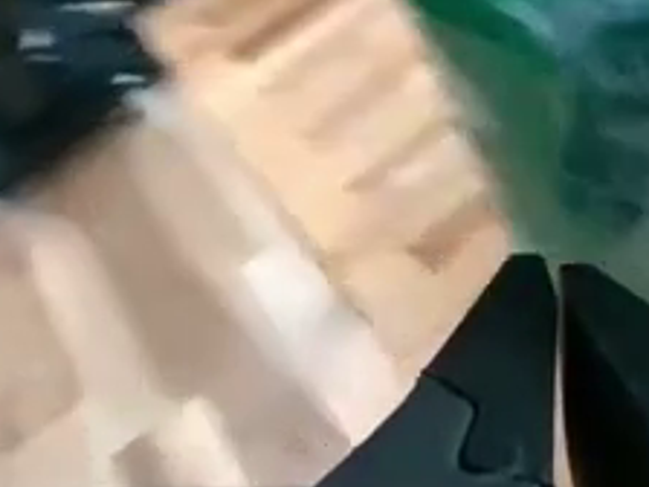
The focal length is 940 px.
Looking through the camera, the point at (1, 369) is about 50.2cm away.
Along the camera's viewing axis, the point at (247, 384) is 43.2cm out.
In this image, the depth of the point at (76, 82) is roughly 58.3cm.
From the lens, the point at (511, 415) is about 6.8cm away.
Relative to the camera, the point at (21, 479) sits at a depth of 45.3cm.
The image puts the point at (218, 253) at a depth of 48.8cm.
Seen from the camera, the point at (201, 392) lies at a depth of 44.0cm.
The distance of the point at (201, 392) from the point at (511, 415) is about 38.1cm.
